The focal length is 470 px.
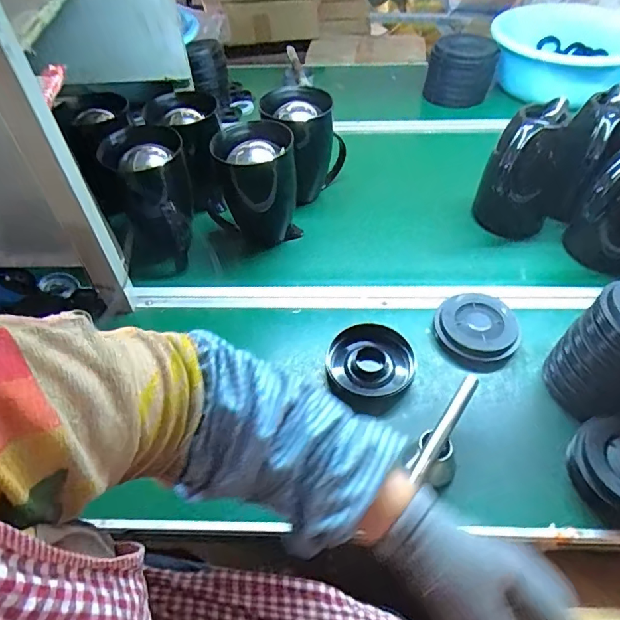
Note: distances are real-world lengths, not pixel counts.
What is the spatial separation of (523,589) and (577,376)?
393 mm

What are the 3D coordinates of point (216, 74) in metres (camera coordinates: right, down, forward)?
(-0.217, -0.548, 1.083)

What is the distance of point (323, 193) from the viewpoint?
92.2 centimetres

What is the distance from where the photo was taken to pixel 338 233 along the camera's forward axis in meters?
0.858

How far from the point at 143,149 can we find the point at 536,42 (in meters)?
1.138

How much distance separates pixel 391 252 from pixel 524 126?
0.925ft

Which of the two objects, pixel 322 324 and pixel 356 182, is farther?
pixel 356 182

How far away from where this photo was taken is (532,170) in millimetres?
778

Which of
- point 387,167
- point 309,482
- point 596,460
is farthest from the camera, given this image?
point 387,167

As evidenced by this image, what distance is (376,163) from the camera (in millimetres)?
990

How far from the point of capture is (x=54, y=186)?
0.590 meters

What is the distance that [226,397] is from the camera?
0.347 m

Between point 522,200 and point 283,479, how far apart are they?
69.4 centimetres

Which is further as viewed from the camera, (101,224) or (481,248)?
(481,248)

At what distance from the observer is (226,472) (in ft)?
1.132

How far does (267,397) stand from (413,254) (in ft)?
1.778

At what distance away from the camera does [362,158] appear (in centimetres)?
97.2

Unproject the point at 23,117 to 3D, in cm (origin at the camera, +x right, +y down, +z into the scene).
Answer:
(-30.8, -20.7, 50.1)

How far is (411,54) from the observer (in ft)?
5.694

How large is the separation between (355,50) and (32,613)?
170.6 cm

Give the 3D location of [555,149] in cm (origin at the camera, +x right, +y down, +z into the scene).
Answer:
(39.6, -26.0, 75.1)

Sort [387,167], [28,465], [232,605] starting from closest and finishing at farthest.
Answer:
[28,465] → [232,605] → [387,167]
